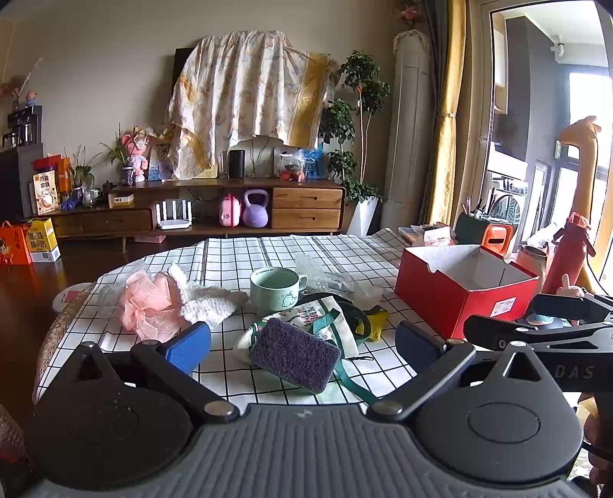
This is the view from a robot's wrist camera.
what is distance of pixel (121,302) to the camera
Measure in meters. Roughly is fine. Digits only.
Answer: 0.39
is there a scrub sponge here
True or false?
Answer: True.
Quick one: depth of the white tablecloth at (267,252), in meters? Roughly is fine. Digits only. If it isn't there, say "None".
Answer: 0.77
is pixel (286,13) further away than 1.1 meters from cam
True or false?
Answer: True.
